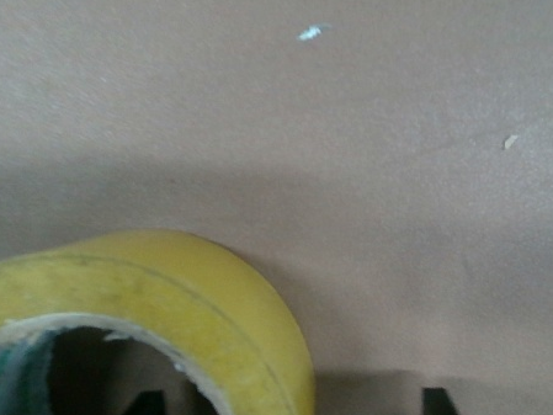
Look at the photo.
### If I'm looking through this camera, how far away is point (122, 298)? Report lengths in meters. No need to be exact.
0.11

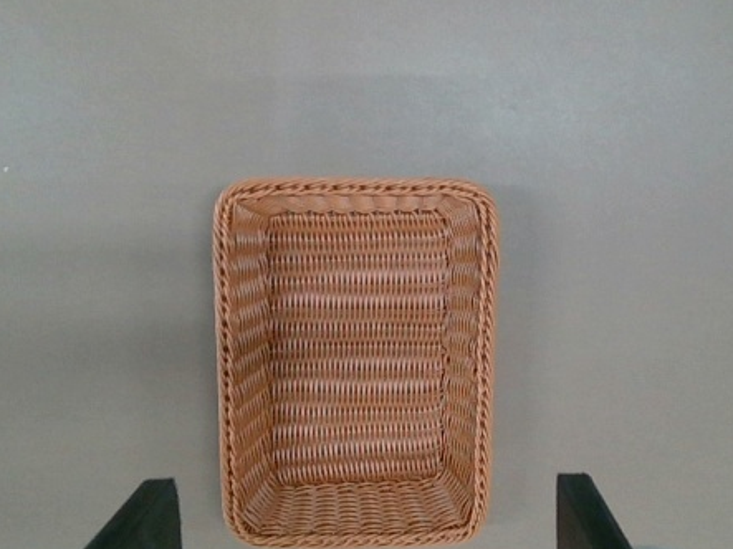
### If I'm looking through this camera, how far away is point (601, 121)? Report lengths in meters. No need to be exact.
0.58

